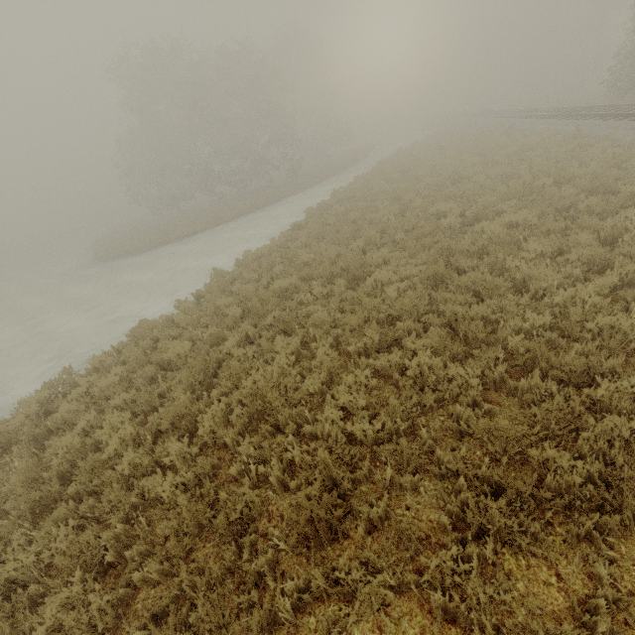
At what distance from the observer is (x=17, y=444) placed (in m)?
6.81

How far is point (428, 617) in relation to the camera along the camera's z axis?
9.73 ft

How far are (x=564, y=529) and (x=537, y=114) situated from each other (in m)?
31.0

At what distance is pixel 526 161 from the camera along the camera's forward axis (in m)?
14.4

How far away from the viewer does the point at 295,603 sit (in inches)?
128

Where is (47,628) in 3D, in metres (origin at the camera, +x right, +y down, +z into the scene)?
(-2.93, 3.37, 3.44)

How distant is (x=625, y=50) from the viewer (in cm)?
1942

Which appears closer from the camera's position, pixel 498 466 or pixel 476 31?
pixel 498 466

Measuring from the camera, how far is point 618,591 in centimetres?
277

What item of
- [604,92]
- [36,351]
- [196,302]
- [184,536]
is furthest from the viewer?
[604,92]

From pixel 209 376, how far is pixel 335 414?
3.45 m

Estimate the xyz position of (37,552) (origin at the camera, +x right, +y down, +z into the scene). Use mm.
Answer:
(-3883, 3251, 4398)

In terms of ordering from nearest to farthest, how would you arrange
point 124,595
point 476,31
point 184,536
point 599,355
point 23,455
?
point 124,595 → point 184,536 → point 599,355 → point 23,455 → point 476,31

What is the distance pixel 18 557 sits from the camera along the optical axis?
4035 mm

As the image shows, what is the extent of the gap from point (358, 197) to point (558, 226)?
41.1ft

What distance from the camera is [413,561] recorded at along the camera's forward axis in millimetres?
3369

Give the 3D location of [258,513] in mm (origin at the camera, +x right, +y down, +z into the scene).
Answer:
(-784, 2601, 4215)

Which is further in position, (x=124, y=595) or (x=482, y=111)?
(x=482, y=111)

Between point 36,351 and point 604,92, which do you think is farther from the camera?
point 604,92

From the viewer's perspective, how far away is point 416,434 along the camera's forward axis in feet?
15.1

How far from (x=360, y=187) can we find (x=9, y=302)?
95.1ft

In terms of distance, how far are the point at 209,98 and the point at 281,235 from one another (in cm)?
2770
